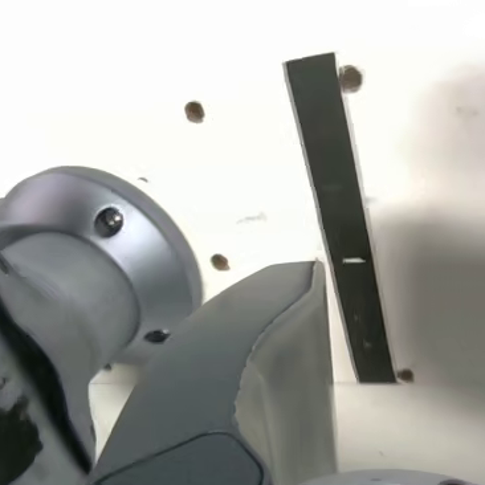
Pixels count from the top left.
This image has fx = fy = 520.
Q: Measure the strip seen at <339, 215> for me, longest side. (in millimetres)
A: Roughly 148 millimetres at its longest.
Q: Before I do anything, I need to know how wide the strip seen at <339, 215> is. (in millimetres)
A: It measures about 20 millimetres.
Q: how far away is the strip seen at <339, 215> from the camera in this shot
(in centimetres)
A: Approximately 21.3 centimetres.
